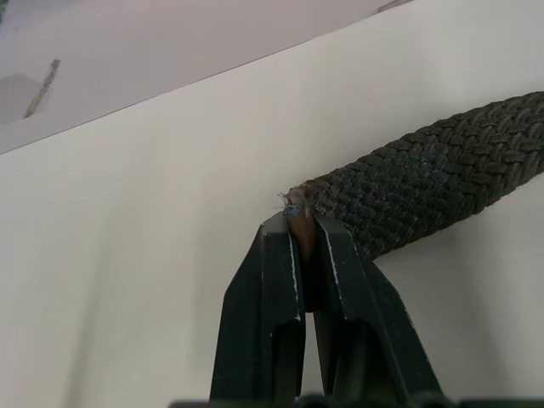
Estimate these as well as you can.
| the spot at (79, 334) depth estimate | 123 mm |
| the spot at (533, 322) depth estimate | 80 mm |
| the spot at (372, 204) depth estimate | 109 mm |
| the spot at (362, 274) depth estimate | 65 mm |
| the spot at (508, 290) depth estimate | 85 mm |
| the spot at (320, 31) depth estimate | 155 mm |
